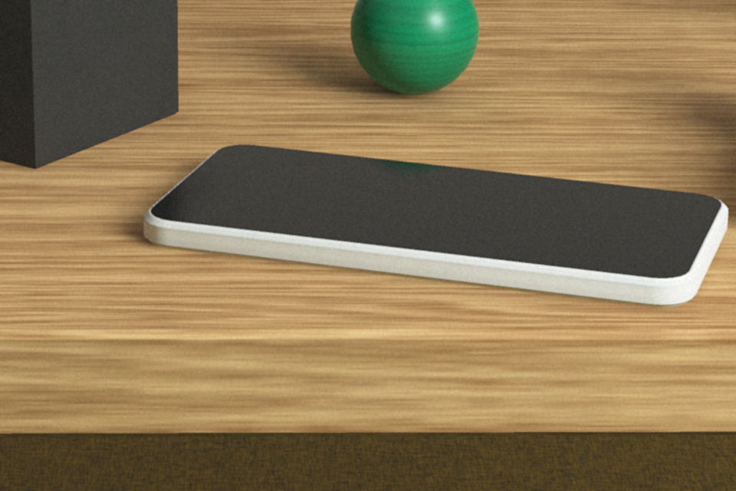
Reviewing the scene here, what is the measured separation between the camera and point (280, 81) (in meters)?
0.848

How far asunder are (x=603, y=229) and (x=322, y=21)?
256 millimetres

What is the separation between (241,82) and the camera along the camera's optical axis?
84.6 centimetres

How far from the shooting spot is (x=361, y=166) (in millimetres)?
739

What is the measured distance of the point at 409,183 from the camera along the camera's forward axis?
72.5cm

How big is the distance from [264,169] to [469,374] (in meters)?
0.120

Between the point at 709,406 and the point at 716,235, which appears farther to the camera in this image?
the point at 716,235

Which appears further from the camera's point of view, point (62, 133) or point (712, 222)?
point (62, 133)

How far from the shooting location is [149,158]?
76.9 cm

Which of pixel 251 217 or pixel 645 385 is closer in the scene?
pixel 645 385

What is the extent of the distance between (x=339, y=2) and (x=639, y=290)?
0.318 metres

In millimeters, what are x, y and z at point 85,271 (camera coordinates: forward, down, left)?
(677, 7, 76)

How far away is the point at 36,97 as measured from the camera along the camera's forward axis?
2.458ft

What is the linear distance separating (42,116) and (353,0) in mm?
225

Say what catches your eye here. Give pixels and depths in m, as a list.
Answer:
- phone [445, 224]: 0.693 m

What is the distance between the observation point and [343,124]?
0.804 m

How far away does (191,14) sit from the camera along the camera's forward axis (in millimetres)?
928

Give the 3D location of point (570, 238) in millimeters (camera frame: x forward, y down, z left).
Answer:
(684, -2, -55)
